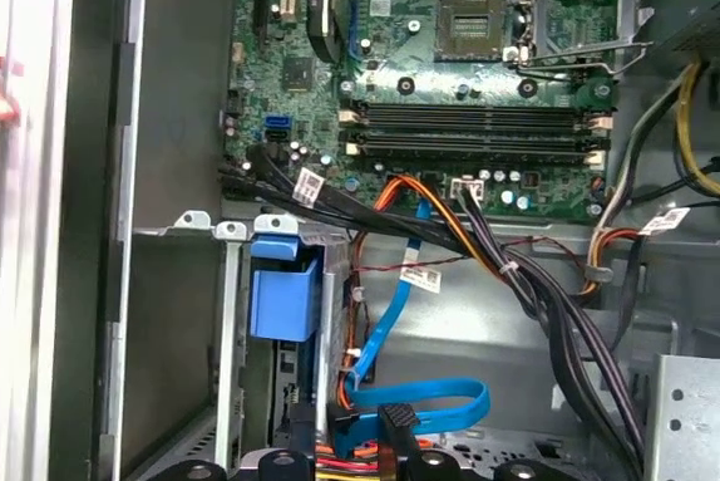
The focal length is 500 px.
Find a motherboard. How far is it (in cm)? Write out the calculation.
Pixel: (449, 57)
Edge pixels: (232, 45), (614, 77)
Apparent span = sqrt((614 - 232)^2 + (77 - 45)^2) = 383 px
Real span ≈ 24.6 cm
Distance from the camera = focal length * real span / apparent span = 500 * 24.6 / 383 = 32.1 cm
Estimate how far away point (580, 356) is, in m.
0.220
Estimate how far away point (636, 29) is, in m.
0.275
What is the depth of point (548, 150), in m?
0.302
